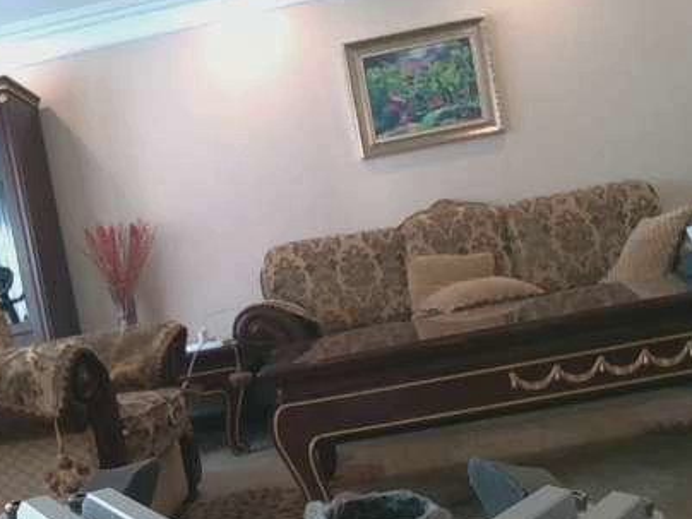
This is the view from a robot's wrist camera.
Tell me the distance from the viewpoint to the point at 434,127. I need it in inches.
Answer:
154 inches
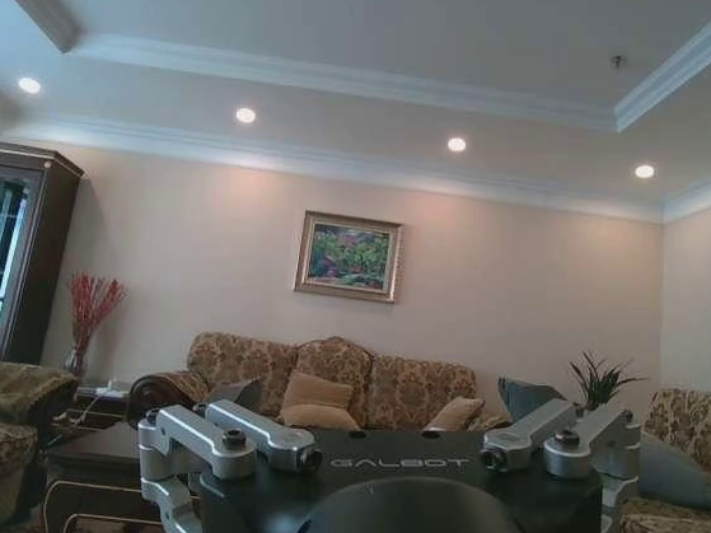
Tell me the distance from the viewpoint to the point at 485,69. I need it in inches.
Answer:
114 inches
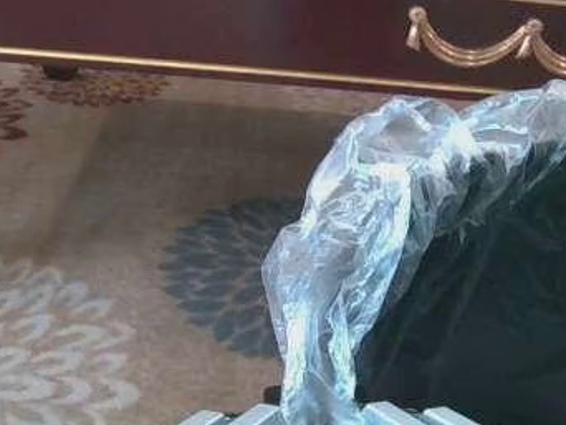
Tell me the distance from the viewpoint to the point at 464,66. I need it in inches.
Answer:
25 inches
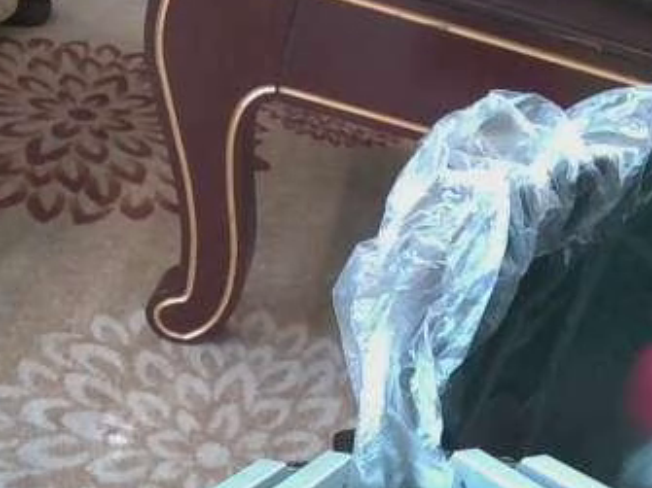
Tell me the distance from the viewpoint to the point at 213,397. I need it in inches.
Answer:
31 inches
